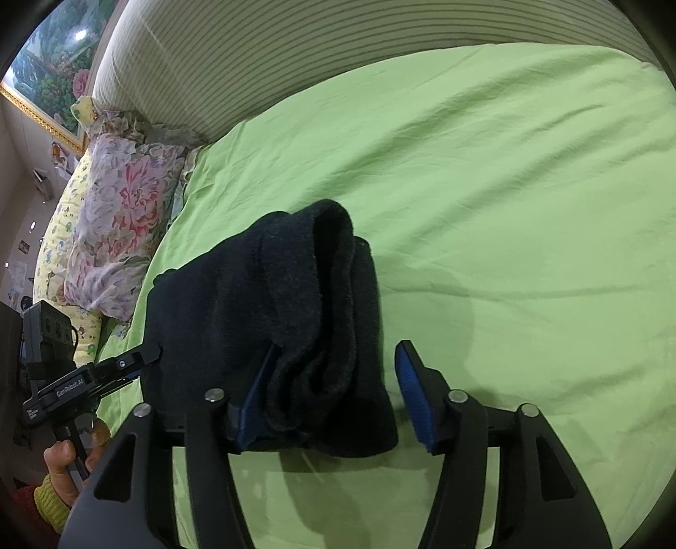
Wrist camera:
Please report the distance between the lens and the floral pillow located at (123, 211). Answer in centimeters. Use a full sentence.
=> Measured from the camera, the floral pillow located at (123, 211) is 36.4 cm away.
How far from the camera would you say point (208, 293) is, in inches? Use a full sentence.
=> Measured from the camera, point (208, 293) is 6.0 in away.
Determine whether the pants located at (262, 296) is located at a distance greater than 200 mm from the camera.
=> No.
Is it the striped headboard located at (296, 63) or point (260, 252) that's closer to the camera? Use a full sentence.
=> Looking at the striped headboard located at (296, 63) and point (260, 252), the camera sits closer to point (260, 252).
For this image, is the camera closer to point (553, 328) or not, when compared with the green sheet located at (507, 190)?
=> Yes.
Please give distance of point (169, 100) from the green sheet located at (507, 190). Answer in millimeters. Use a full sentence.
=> Measured in 3D, the distance from point (169, 100) to the green sheet located at (507, 190) is 519 mm.
